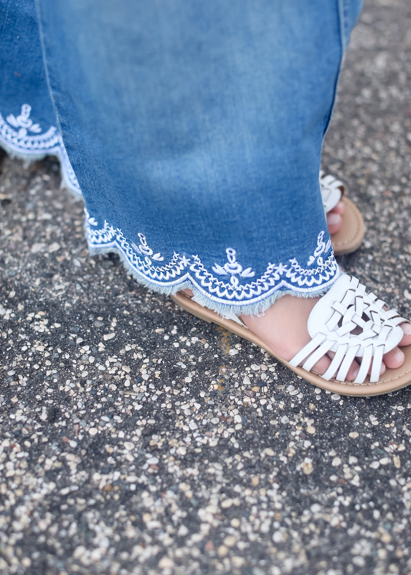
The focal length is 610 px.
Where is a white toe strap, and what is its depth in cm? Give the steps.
Location: (349, 332)
Edges: (310, 369), (376, 296)
Span in the image = sqrt((376 - 310)^2 + (369 - 296)^2) = 98 px
Actual span ≈ 8.1 cm
Distance = focal length * actual span / span in the image = 610 * 8.1 / 98 = 50.4 cm
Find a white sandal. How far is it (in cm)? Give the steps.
Location: (349, 215)
Edges: (322, 169), (354, 251)
Span in the image = sqrt((354 - 322)^2 + (251 - 169)^2) = 88 px
Actual span ≈ 8.8 cm
Distance = focal length * actual span / span in the image = 610 * 8.8 / 88 = 61.0 cm
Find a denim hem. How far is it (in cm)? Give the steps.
Location: (208, 281)
Edges: (90, 252), (327, 290)
Span in the image = sqrt((327 - 90)^2 + (290 - 252)^2) = 240 px
Actual span ≈ 19.4 cm
Distance = focal length * actual span / span in the image = 610 * 19.4 / 240 = 49.3 cm
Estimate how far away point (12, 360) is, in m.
0.535
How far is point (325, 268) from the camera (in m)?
0.490
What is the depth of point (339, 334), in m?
0.497
